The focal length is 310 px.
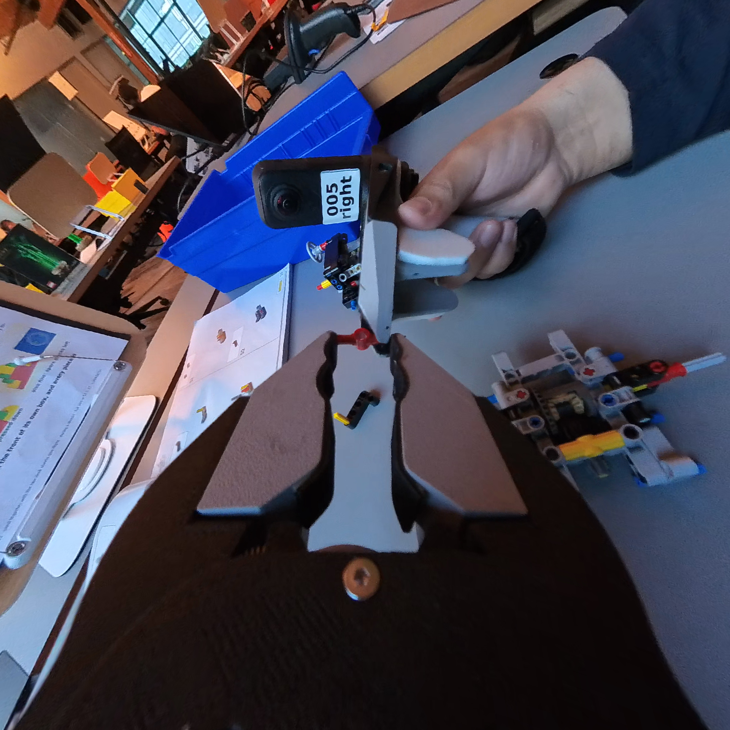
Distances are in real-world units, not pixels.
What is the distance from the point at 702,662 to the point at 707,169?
261mm

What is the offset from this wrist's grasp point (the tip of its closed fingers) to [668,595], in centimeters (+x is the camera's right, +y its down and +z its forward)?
(12.0, 10.6, -3.1)

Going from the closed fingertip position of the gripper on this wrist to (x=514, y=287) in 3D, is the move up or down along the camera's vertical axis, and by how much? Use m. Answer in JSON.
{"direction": "up", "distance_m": 0.042}

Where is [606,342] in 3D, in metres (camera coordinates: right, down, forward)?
(0.139, -0.013, 0.176)

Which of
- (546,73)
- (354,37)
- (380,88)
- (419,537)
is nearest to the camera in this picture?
(419,537)

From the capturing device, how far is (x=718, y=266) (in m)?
0.165

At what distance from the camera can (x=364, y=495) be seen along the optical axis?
0.685 feet

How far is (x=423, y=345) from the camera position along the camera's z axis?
0.796 feet

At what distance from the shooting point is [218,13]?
8.035ft

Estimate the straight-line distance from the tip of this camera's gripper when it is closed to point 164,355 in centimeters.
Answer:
49.5

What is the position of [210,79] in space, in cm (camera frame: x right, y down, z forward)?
(-39.7, -73.2, 78.4)

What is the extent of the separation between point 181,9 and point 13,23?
2.450 meters

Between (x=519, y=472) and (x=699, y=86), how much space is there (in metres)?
0.265

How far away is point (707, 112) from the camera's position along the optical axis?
0.603ft

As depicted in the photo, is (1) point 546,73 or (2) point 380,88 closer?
(1) point 546,73

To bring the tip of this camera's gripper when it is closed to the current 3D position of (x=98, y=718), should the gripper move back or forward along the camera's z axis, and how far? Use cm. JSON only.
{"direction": "back", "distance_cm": 11.5}

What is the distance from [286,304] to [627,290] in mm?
317

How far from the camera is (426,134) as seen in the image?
16.06 inches

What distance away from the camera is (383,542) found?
18.7cm

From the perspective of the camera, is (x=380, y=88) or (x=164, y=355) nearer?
(x=380, y=88)

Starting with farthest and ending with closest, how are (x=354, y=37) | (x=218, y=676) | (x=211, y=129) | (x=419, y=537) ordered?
1. (x=211, y=129)
2. (x=354, y=37)
3. (x=419, y=537)
4. (x=218, y=676)

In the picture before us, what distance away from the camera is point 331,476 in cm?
7.8

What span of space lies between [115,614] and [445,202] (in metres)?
0.201

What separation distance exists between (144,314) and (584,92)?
3.035 m

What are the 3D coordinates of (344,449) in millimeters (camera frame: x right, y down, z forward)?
(-16, 65, 234)

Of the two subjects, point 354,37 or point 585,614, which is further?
point 354,37

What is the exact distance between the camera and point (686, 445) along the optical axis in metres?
0.139
